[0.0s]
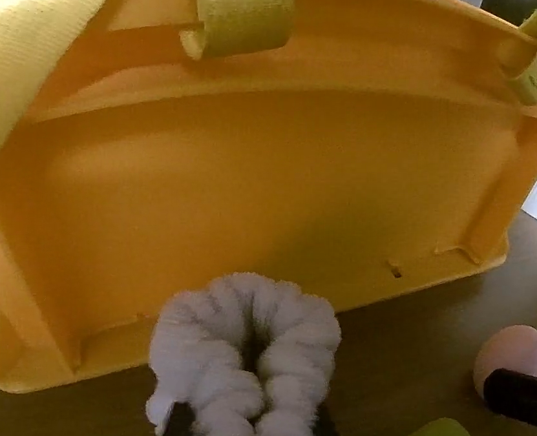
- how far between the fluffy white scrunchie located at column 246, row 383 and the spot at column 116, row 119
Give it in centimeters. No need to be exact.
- My estimate is 7 centimetres.
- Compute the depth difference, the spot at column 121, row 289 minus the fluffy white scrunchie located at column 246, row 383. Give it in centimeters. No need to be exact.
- Roughly 3 centimetres.
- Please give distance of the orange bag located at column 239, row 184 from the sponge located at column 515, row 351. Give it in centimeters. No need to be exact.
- Roughly 13 centimetres in a straight line.
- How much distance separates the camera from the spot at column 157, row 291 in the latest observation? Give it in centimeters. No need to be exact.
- The depth is 14 centimetres.
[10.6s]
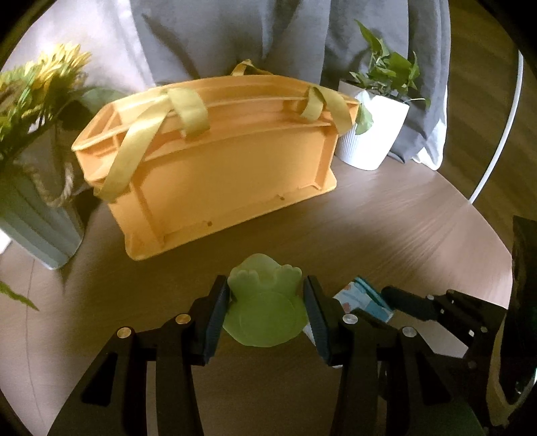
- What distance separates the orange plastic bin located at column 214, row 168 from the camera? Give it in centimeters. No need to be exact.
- The camera is 18 centimetres from the orange plastic bin located at column 214, row 168.
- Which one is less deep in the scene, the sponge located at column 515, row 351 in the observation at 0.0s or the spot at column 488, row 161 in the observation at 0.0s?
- The sponge located at column 515, row 351 in the observation at 0.0s, by the look of it.
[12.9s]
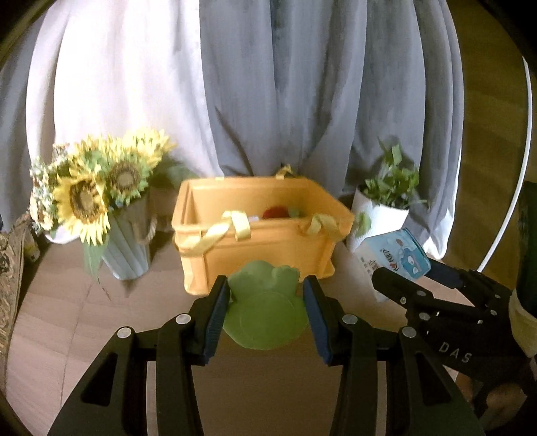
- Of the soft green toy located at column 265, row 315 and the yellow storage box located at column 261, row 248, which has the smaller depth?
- The closer one is the soft green toy.
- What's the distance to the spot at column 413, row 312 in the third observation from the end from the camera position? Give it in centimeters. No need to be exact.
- Roughly 19 centimetres.
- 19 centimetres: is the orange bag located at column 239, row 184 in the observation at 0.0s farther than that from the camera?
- No.
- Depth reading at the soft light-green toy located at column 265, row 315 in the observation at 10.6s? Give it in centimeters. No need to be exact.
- Somewhere near 11 centimetres.
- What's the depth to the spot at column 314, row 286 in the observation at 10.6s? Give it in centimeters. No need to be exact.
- 10 centimetres, roughly.
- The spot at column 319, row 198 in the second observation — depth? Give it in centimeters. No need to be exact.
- It's about 28 centimetres away.
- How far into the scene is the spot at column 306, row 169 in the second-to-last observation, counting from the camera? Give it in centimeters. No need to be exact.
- Around 25 centimetres.
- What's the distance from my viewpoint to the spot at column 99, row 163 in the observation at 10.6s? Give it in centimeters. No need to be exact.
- That's 10 centimetres.
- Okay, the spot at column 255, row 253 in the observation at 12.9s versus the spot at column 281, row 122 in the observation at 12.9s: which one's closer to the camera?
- Pretty sure it's the spot at column 255, row 253 in the observation at 12.9s.
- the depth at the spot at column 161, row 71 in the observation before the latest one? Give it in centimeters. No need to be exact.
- That's 25 centimetres.
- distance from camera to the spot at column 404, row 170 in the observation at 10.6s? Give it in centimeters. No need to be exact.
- It's about 39 centimetres away.
